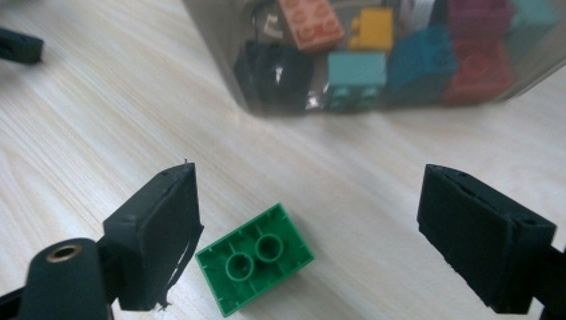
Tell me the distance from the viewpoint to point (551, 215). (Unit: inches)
6.3
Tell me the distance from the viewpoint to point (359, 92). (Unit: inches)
6.7
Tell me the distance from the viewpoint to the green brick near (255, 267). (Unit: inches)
5.4
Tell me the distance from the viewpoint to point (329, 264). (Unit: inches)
6.1
